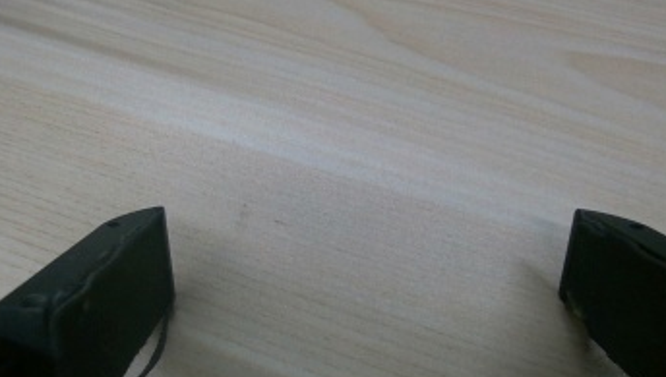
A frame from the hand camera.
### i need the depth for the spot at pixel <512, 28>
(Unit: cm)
14.3 cm

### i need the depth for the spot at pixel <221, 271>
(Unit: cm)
10.2 cm

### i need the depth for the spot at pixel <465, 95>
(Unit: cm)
12.9 cm

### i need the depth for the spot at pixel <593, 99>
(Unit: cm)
12.9 cm

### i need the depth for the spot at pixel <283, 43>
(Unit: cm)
13.8 cm

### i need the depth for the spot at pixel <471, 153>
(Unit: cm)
11.9 cm

